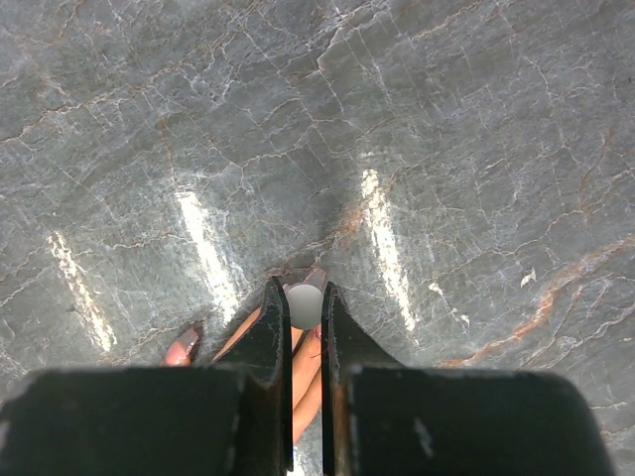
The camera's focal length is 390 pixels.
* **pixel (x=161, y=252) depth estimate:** 8 in
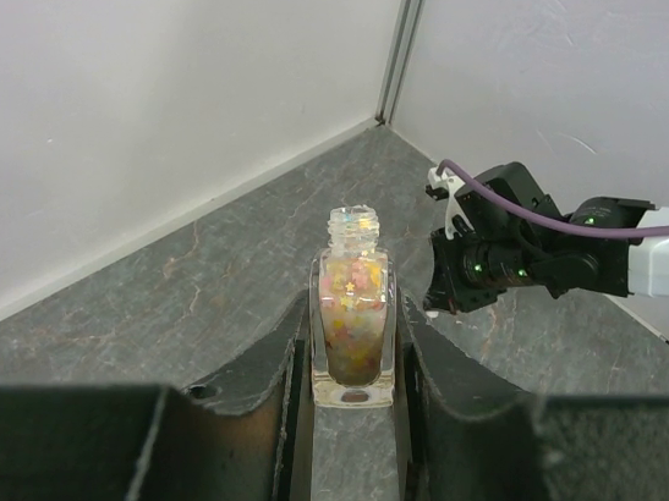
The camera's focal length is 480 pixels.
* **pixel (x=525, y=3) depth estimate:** 26 in
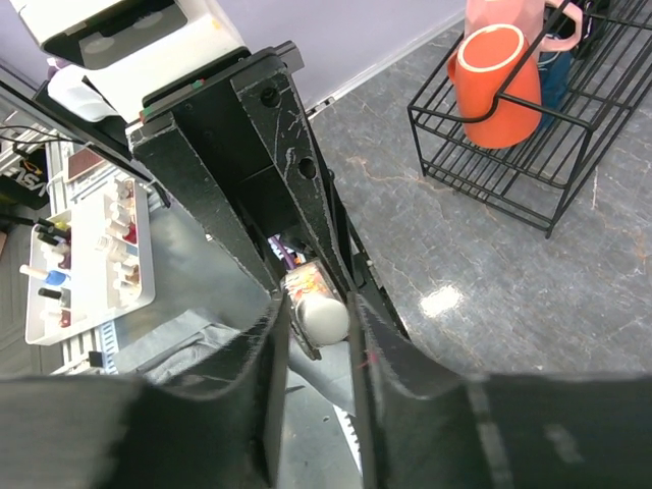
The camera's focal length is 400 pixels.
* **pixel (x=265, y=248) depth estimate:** 8 in
